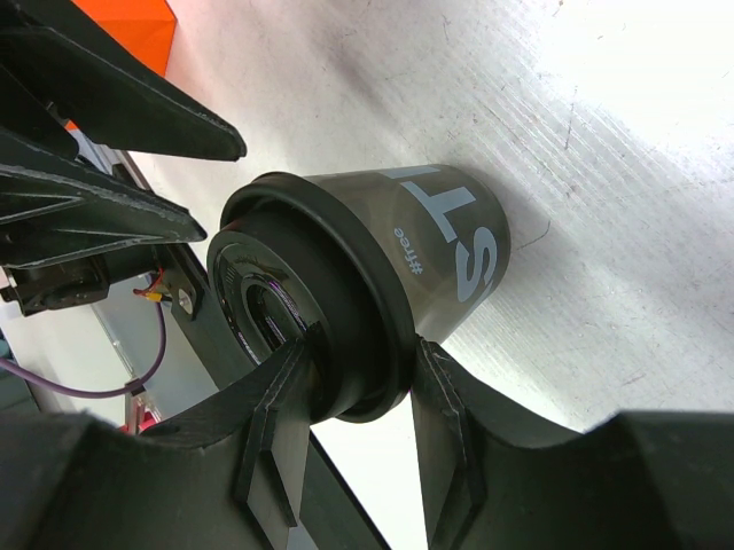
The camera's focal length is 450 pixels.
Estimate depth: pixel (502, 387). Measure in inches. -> 9.0 in
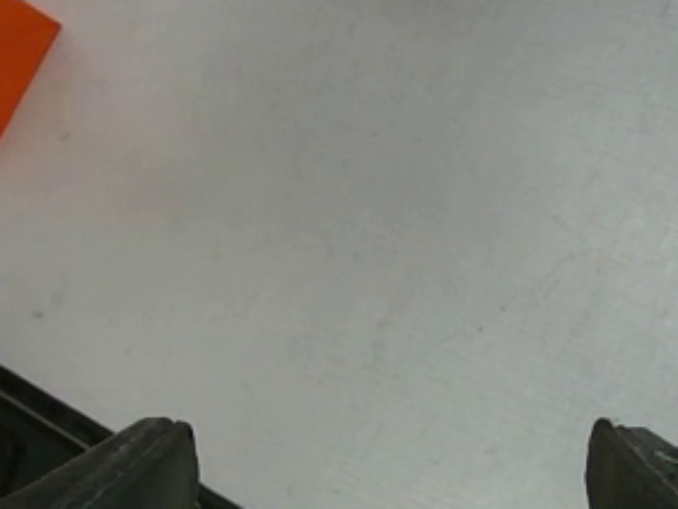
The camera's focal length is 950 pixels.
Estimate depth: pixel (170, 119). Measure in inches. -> 21.0 in
